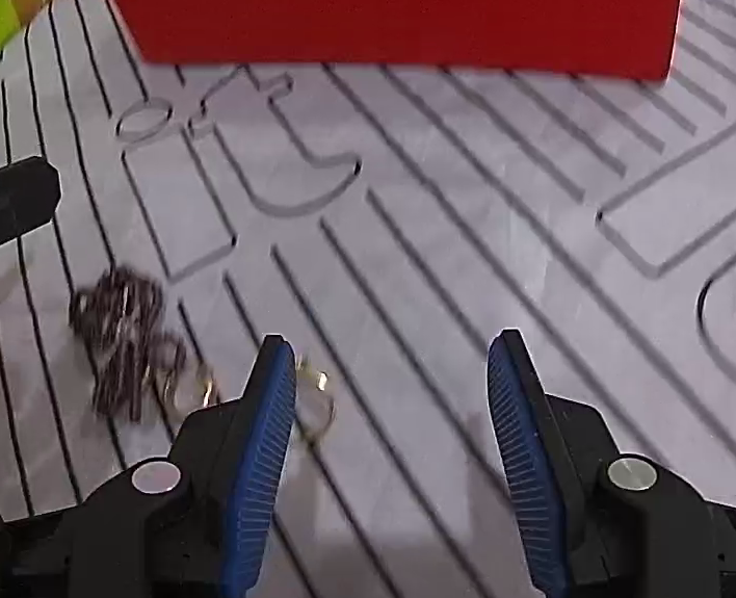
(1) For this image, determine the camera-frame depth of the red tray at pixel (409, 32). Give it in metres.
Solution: It's 0.23m away.
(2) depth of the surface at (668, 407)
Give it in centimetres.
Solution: Close to 16cm.
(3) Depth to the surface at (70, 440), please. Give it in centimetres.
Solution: Around 19cm.
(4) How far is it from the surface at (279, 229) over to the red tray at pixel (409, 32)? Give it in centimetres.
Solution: About 9cm, straight-line.
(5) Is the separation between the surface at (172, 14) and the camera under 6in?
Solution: No.
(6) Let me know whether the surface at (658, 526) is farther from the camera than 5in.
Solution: No.
